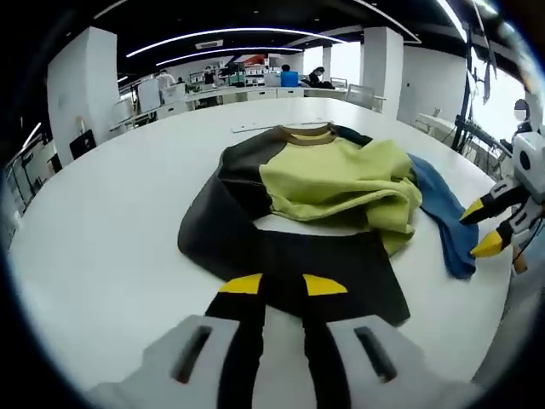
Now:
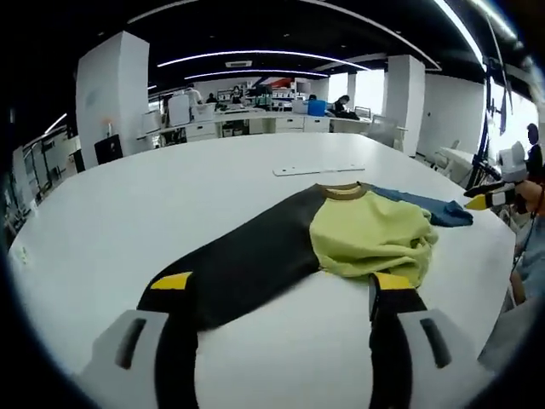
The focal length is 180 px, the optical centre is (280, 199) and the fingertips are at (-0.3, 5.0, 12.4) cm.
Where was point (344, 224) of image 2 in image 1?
[306, 165]
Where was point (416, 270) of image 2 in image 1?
[404, 205]
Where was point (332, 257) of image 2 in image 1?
[289, 198]
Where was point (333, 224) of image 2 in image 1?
[293, 165]
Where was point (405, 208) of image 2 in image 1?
[381, 145]
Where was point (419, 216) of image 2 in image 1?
[398, 151]
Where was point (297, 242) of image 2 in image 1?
[246, 185]
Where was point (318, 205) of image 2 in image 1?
[276, 150]
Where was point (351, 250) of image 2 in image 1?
[314, 189]
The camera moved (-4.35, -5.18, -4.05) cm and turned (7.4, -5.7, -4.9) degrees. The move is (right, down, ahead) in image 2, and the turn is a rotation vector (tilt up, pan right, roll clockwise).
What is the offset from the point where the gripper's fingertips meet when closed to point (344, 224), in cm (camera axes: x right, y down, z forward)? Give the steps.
In image 1: (306, 165)
Lens distortion: small
With the camera's turn undone = (306, 165) rotated by (-7.4, 5.7, 4.9) degrees = (326, 191)
Parallax in y = 191 - 224 = -33 px
Pixels from centre = 191 - 199 = -8 px
Depth = (focal length * move down - pixels from centre * move ahead) / parallax = (180 * (-5.18) - (-8) * (-4.05)) / (-33) = (-932.4 - 32.4) / (-33) = -964.8 / (-33) = 29.2 cm
Right of the camera ≈ 10.9 cm
Down from the camera ≈ 4.2 cm
From the fingertips = (right, down, depth) - fingertips = (10.9, 4.2, 29.2) - (-0.3, 5.0, 12.4) = (11.2, -0.8, 16.8) cm
Would the fingertips close on that exact spot? no
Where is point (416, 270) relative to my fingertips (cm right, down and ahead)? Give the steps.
In image 1: (404, 205)
Lens distortion: too large to triangulate
Depth by eye ≈ 15.4 cm
Right of the camera ≈ 16.0 cm
Down from the camera ≈ 8.3 cm
From the fingertips = (right, down, depth) - fingertips = (16.0, 8.3, 15.4) - (-0.3, 5.0, 12.4) = (16.3, 3.3, 3.0) cm
Would the fingertips close on that exact spot? no
